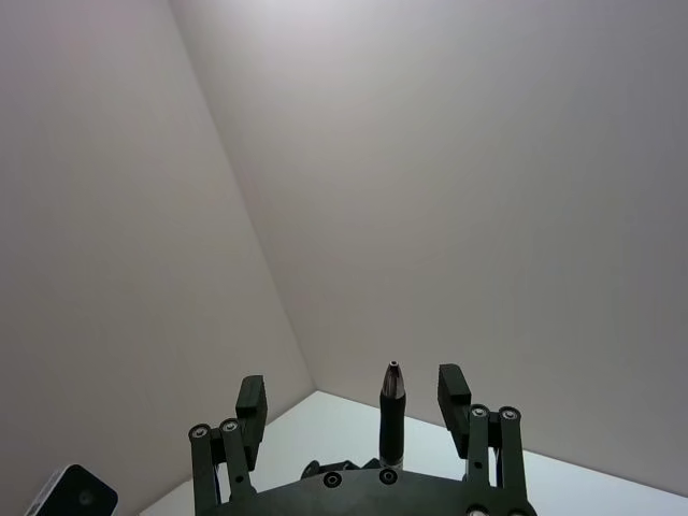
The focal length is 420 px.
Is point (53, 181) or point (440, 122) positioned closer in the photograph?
point (440, 122)

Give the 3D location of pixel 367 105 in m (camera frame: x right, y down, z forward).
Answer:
(0.028, -0.201, 0.556)

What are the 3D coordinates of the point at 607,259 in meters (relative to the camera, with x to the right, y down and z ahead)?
(0.263, 0.002, 0.421)

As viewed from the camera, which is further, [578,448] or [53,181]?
[53,181]

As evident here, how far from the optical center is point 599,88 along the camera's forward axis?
372mm

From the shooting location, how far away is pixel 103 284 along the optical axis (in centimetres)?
68.1

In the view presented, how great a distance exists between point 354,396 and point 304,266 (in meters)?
0.285

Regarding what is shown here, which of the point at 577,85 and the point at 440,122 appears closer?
the point at 577,85

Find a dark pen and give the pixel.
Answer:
(392, 423)

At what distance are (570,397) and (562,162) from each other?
0.938 feet

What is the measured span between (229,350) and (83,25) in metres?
0.608

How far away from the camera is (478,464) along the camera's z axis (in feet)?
0.402

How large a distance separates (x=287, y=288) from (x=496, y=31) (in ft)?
1.973

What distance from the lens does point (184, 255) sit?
77.2 cm

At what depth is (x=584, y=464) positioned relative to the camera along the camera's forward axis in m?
0.534

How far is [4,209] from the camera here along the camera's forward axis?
1.966 ft

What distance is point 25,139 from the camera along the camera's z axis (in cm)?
61.5

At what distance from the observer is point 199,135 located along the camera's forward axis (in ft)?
2.603
